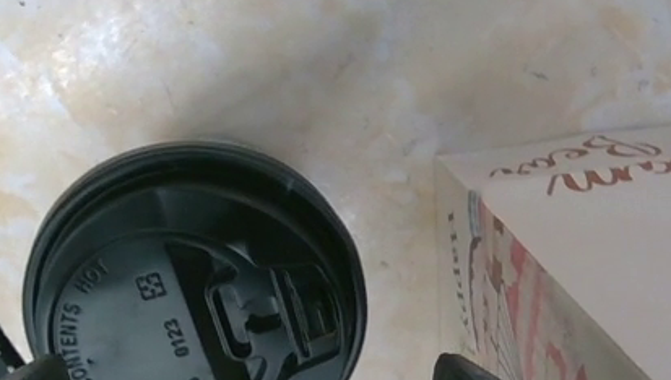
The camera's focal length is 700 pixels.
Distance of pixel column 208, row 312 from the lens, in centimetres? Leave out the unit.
16.5
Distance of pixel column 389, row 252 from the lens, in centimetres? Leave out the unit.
28.1
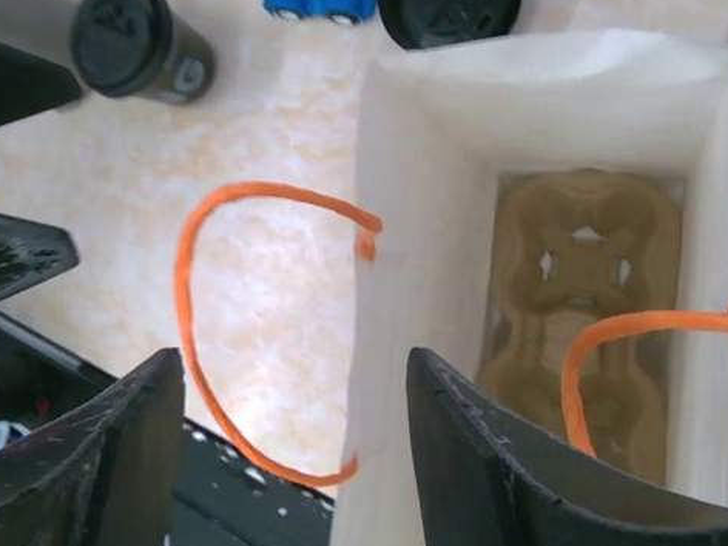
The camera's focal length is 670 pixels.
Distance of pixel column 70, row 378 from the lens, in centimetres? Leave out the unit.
60.3
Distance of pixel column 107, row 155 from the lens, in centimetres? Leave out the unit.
60.6
